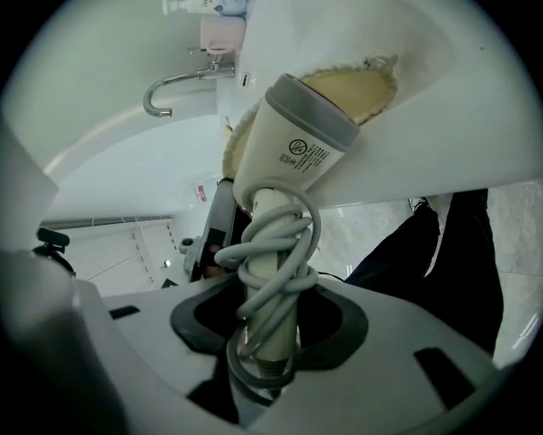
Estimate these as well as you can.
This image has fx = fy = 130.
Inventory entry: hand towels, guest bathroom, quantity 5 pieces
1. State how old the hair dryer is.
The photo can't show how old the hair dryer is.
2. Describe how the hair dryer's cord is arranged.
The cord is wrapped in loops around the handle.
3. how far away is the spot at (243, 249) from the camera in this shot
Answer in cm.
About 8.4 centimetres.
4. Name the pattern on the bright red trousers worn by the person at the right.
The trousers are black, not bright red.
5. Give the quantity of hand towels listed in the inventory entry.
5 pieces
